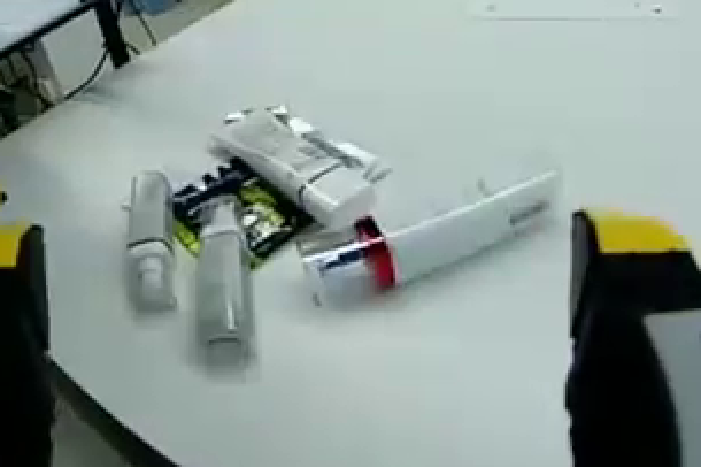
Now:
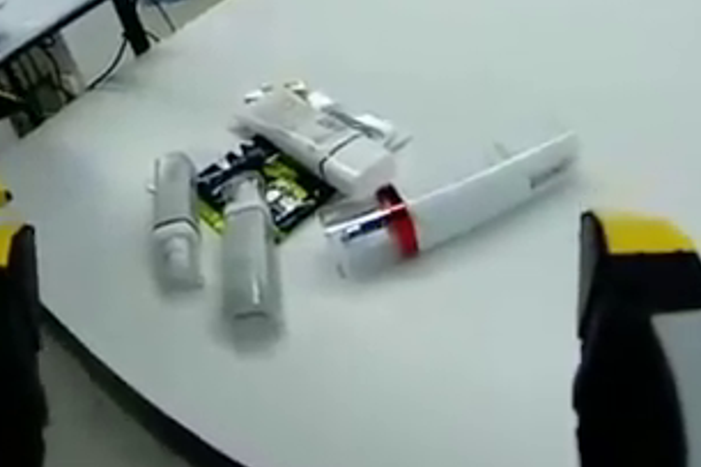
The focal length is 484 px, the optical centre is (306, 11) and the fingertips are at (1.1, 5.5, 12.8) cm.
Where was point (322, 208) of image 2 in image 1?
[299, 236]
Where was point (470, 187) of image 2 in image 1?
[449, 223]
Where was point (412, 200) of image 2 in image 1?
[391, 233]
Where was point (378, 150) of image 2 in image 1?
[357, 181]
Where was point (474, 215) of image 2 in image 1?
[453, 251]
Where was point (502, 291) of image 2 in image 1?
[479, 326]
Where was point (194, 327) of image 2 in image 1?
[166, 349]
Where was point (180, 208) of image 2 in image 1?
[155, 228]
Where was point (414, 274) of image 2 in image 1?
[392, 307]
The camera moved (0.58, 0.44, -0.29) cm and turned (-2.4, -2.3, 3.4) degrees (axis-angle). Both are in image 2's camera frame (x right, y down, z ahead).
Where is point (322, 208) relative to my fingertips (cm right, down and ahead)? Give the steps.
In image 1: (299, 236)
Lens distortion: too large to triangulate
Depth by eye ≈ 31.3 cm
Right of the camera ≈ 1.1 cm
Down from the camera ≈ 13.6 cm
From the fingertips = (right, down, depth) − fingertips = (1.1, 13.6, 31.3) − (1.1, 5.5, 12.8) = (0.0, 8.1, 18.5) cm
If I closed now, would that point be between the fingertips? no
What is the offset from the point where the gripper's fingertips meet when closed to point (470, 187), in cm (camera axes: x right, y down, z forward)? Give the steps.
In image 1: (449, 223)
Lens distortion: too large to triangulate
Depth by eye ≈ 24.8 cm
Right of the camera ≈ 9.2 cm
Down from the camera ≈ 9.9 cm
From the fingertips = (right, down, depth) − fingertips = (9.2, 9.9, 24.8) − (1.1, 5.5, 12.8) = (8.1, 4.4, 12.0) cm
If I closed now, would that point be between the fingertips? no
